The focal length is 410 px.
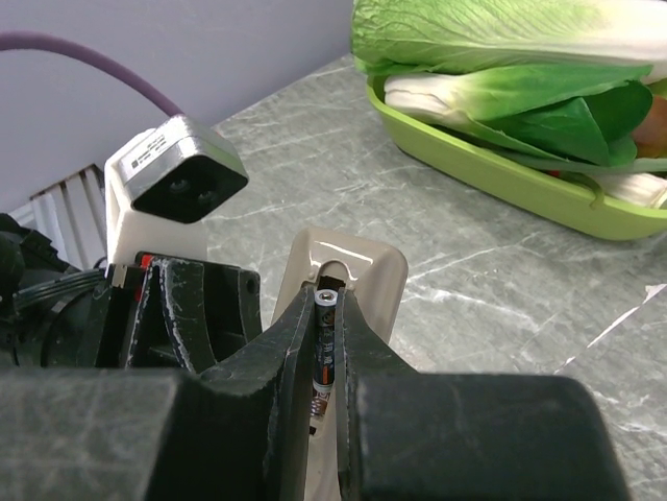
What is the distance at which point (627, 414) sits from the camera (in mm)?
321

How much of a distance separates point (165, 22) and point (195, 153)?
445 mm

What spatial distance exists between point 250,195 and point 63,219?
0.841ft

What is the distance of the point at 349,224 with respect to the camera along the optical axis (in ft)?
1.50

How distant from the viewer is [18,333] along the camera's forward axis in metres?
0.19

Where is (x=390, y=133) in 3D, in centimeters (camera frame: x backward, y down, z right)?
(-47.3, -13.3, 5.7)

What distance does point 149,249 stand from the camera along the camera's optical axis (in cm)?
18.2

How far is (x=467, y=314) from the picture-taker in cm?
38.4

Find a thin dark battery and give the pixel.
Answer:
(325, 344)

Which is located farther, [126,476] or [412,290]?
[412,290]

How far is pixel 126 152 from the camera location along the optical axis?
0.17m

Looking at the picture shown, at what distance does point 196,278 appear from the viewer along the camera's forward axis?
0.570 ft

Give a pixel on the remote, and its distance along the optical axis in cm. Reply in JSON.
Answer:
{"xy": [381, 273], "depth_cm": 15.6}

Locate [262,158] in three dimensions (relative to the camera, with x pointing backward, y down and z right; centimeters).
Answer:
(-53.6, -11.8, -10.3)

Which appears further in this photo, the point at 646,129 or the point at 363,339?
the point at 646,129

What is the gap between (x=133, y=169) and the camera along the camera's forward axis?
0.17 metres

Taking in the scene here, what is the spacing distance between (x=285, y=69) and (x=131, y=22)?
21.8cm

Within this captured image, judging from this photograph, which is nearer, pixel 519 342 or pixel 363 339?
pixel 363 339

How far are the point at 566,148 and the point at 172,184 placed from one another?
0.28m
